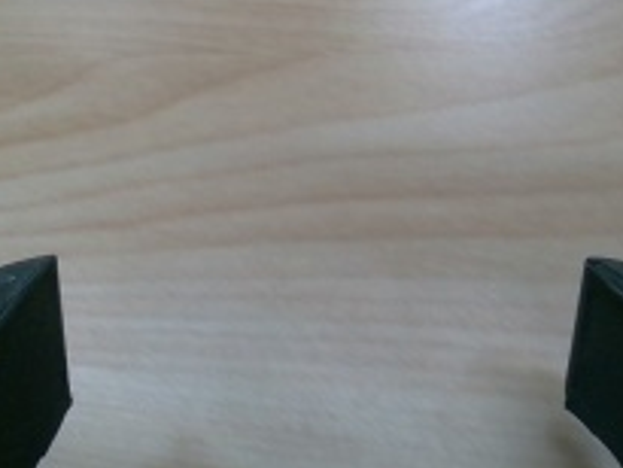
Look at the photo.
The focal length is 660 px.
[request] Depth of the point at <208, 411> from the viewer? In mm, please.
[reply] roughly 122 mm
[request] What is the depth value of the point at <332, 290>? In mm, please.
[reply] roughly 133 mm
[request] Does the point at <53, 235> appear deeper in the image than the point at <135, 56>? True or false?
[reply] false
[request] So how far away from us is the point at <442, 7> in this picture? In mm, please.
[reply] roughly 173 mm
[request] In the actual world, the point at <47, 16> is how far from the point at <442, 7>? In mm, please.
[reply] roughly 111 mm
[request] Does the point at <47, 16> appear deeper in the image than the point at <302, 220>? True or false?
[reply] true
